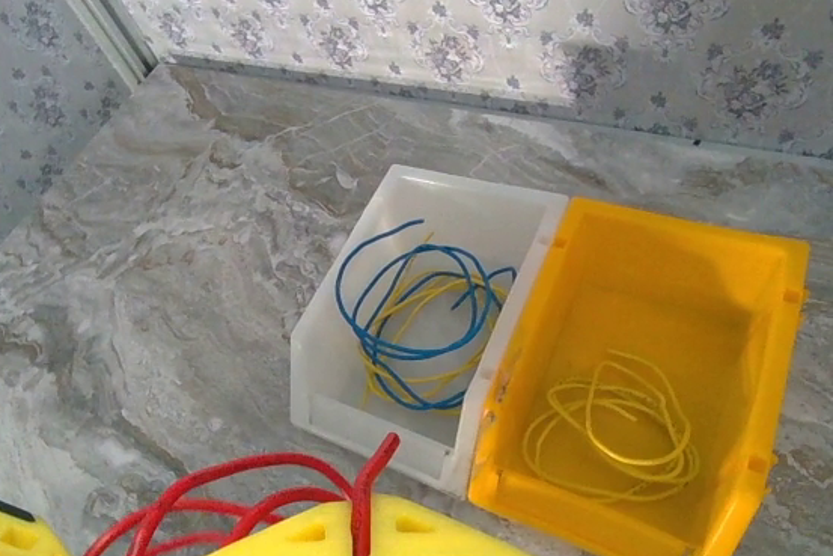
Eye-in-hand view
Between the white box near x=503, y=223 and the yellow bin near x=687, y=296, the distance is 11.9 centimeters.
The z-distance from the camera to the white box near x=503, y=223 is 37.4 centimeters.
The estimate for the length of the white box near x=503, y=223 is 18.3 centimeters.
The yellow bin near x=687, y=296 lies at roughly 35.6 centimeters from the camera.
